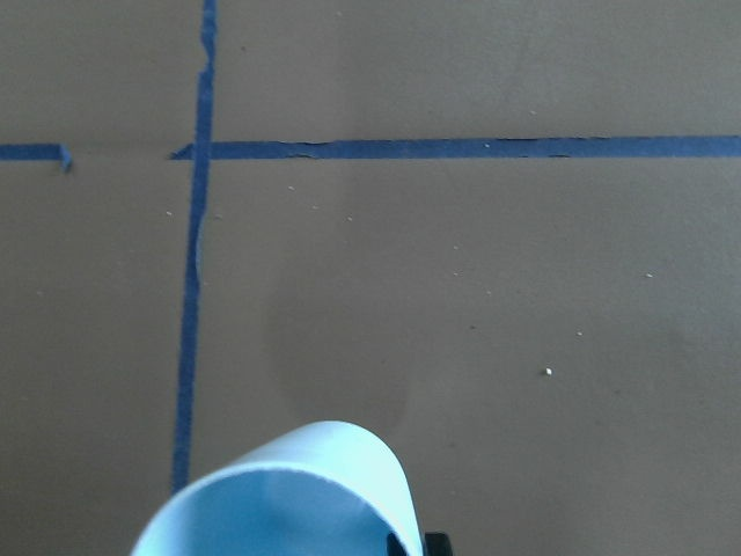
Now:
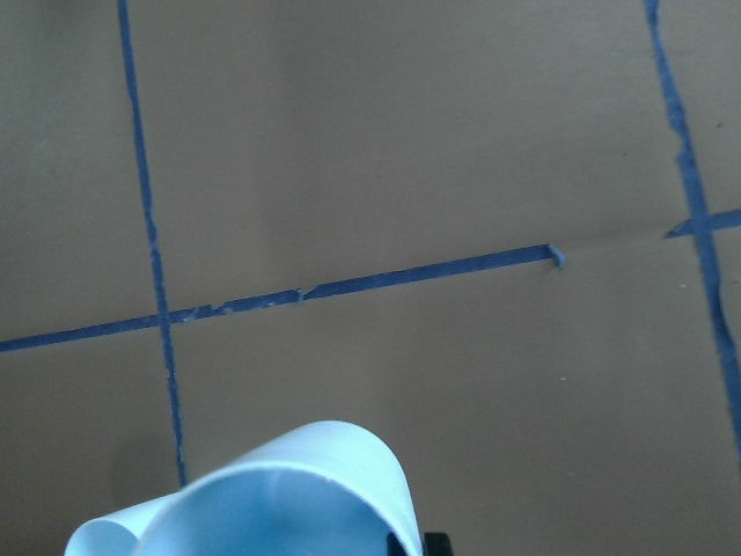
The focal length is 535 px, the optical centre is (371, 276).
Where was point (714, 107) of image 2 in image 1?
[243, 28]
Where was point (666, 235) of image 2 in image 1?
[168, 156]
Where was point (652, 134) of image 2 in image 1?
[182, 46]
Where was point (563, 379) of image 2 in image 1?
[40, 293]
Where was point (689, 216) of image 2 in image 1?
[193, 140]
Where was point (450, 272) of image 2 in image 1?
out of view
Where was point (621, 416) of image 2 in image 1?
[82, 343]
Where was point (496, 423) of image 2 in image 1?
out of view
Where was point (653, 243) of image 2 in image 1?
[155, 162]
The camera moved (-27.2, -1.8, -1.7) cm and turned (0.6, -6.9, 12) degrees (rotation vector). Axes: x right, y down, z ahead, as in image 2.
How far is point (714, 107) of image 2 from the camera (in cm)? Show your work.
Same point in image 1: (243, 28)
Lens distortion: small
Corrected for the turn = (243, 28) rotated by (-0.6, 6.9, -12) degrees = (263, 66)
Shift in x = 263 - 714 = -451 px
Pixels from centre = 263 - 371 = -108 px
Depth = (focal length * move right - pixels from centre * move ahead) / shift = (535 * (-27.2) - (-108) * (-1.7)) / (-451) = (-14552 - 183.6) / (-451) = -14735.6 / (-451) = 32.7 cm
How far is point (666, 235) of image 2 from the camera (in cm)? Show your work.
Same point in image 1: (168, 156)
Lens distortion: small
Corrected for the turn = (168, 156) rotated by (-0.6, 6.9, -12) degrees = (220, 203)
Shift in x = 220 - 666 = -446 px
Pixels from centre = 220 - 371 = -151 px
Depth = (focal length * move right - pixels from centre * move ahead) / shift = (535 * (-27.2) - (-151) * (-1.7)) / (-446) = (-14552 - 256.7) / (-446) = -14808.7 / (-446) = 33.2 cm
